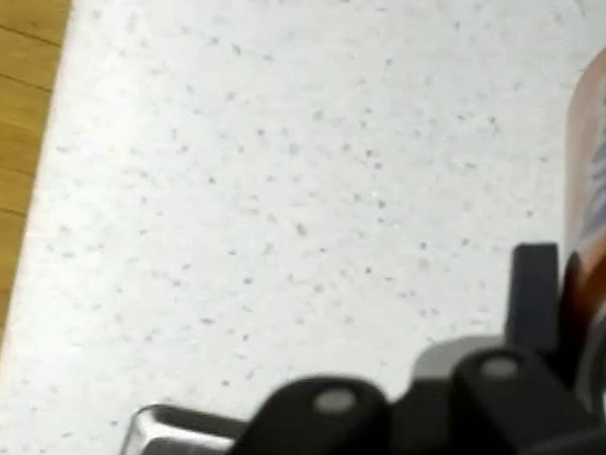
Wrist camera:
### how far away is point (576, 208) from the camera in this shot
Roughly is fine.
Roughly 17 centimeters.

### Compute the depth of point (209, 332) in camera coordinates. Roughly is fine.
Roughly 33 centimeters.

### Please compare point (550, 266) and point (149, 62) and say which is nearer to the camera.
Point (550, 266).

### Find the distance between point (445, 165) and point (576, 208). Roughly is fine.
Roughly 12 centimeters.

